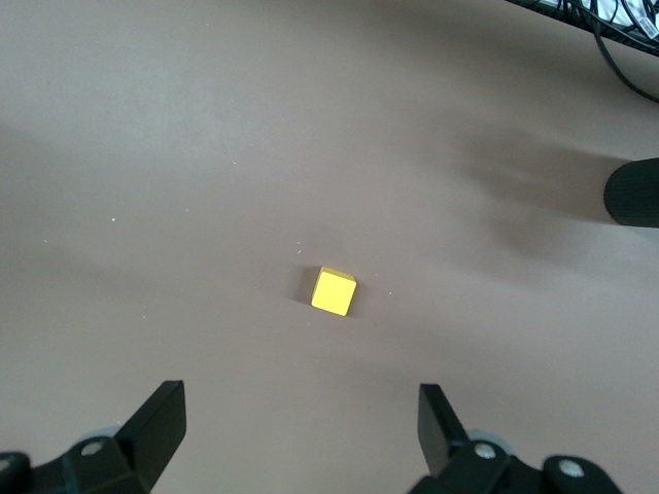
How far apart are the surface at 191,375 and the block at 334,292 in real space, point to point? In centimetres, please. Tell me briefly.

Close to 25.7 centimetres.

what depth is the block at 334,292 at
In centimetres, please. Tell me briefly.

53.7 centimetres from the camera.

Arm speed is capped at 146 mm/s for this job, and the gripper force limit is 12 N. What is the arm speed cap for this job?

The arm speed is capped at 146 mm/s.

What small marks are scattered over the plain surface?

Tiny white specks

Please report the distance between the lens and the surface at 520,85. In centimetres, please. Tell me briefly.

That's 56.6 centimetres.

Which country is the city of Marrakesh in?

Marrakesh is in Morocco.

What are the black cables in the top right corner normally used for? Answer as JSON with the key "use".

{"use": "carrying electrical power or data"}

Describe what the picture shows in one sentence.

A small yellow block sits on a plain greyish surface in front of two black gripper fingers, with a dark cylindrical object and some cables at the right.

